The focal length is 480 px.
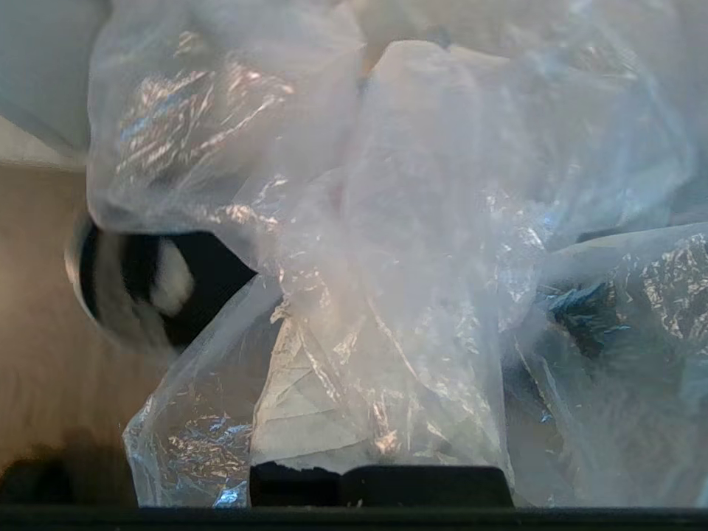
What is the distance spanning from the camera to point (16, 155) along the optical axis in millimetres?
693

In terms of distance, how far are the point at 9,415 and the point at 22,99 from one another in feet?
1.549

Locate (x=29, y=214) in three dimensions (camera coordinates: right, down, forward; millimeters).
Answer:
(-506, -80, 692)

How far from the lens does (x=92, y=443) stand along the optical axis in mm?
694

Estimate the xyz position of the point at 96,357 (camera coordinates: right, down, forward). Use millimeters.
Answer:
(-400, 143, 702)

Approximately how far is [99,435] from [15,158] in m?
0.450

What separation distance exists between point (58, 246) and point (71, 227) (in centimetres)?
3.5

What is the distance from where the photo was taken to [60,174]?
2.312 feet

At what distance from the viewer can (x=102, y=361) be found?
0.703 metres

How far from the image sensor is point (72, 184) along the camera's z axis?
70.8 cm

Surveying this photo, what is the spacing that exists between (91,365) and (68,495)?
194mm

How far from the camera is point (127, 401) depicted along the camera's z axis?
70.8cm

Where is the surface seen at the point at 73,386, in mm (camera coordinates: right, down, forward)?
(-434, 186, 692)

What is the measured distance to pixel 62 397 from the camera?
688 millimetres

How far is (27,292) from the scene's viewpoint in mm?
686

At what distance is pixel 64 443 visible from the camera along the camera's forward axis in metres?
0.685
